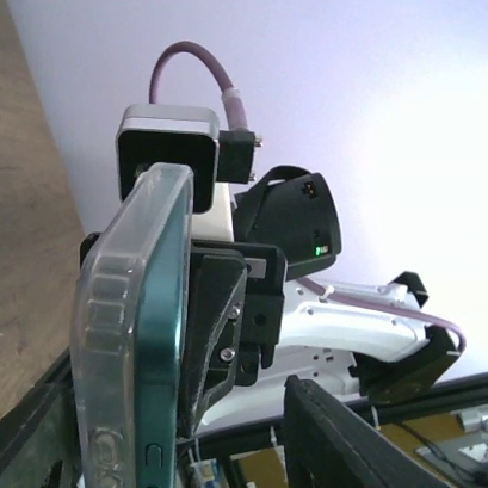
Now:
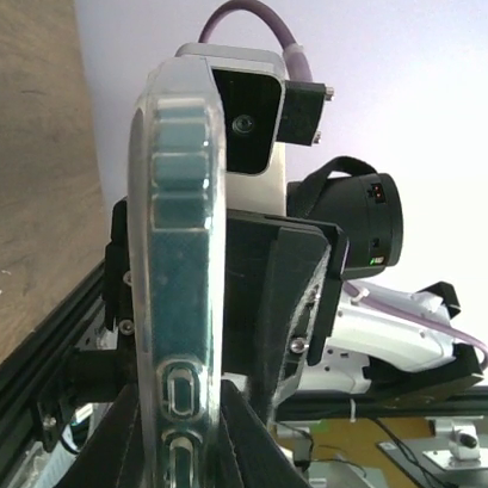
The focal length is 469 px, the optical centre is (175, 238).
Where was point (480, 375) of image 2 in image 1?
[454, 352]
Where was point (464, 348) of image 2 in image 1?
[436, 330]
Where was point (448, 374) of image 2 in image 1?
[426, 357]
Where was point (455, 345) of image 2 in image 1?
[426, 328]
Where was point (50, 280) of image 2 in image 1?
[45, 337]
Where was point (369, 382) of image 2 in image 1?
[357, 380]
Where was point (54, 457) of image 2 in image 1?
out of view
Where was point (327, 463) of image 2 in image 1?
hidden
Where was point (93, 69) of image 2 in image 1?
[64, 139]
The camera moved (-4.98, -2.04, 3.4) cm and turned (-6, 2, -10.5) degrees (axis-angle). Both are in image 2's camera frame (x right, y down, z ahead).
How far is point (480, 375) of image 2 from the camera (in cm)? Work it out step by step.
In image 1: (454, 352)
Lens distortion: small
Corrected for the turn = (454, 352) rotated by (6, -2, 10.5) degrees = (406, 345)
Parallax in x = 406 - 480 = -74 px
Pixels from centre = 406 - 175 = 231 px
Depth = (focal length · move right - pixels from centre · move ahead) / parallax = (469 · (-4.98) - 231 · 3.4) / (-74) = (-2335.62 - 785.4) / (-74) = -3121.02 / (-74) = 42.2 cm
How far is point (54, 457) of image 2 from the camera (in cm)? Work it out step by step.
In image 1: out of view, so can't triangulate
Depth by eye ≈ 50.5 cm
